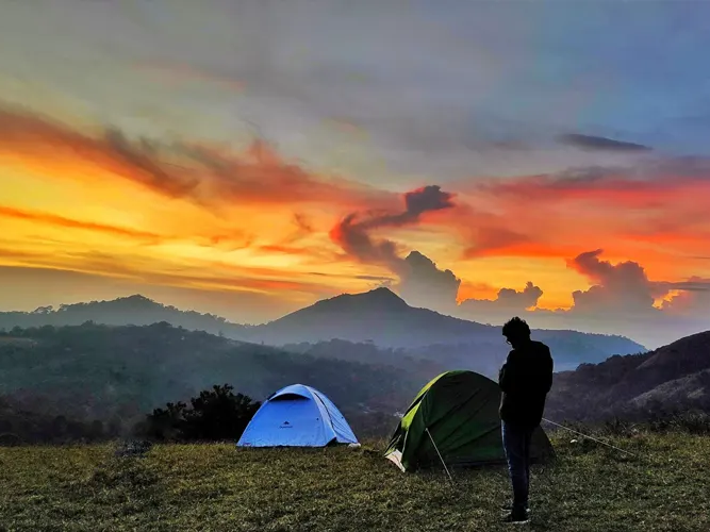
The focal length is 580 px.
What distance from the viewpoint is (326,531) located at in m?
8.49

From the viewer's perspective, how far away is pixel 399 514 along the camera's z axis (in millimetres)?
9119

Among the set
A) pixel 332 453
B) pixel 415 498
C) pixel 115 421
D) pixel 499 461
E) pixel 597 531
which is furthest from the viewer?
pixel 115 421

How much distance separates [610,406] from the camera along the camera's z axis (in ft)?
184

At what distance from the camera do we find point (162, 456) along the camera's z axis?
48.1 ft

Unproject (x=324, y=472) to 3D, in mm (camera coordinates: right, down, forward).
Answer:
(-649, 4331, 12162)

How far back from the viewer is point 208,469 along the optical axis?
13.0m

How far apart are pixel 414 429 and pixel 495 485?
238cm

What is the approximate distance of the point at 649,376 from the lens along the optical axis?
66.0m

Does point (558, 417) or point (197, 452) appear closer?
point (197, 452)

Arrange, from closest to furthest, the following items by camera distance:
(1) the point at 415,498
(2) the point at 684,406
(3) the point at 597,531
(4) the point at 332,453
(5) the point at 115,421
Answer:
(3) the point at 597,531
(1) the point at 415,498
(4) the point at 332,453
(2) the point at 684,406
(5) the point at 115,421

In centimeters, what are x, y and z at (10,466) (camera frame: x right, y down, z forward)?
(-854, 497, 1429)

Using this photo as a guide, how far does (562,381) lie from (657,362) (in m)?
13.4

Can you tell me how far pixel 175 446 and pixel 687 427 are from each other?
14.3m

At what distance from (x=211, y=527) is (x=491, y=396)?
6.71 meters

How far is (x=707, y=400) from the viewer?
148 feet

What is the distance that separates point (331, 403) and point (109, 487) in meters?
8.06

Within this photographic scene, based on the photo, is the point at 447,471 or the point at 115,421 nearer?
the point at 447,471

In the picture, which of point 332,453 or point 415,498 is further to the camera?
point 332,453

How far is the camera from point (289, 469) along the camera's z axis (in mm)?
12745

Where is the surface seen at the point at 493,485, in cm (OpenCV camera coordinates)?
(251, 399, 1061)

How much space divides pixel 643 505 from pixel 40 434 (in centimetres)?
5103

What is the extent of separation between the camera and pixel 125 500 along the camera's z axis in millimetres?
10744
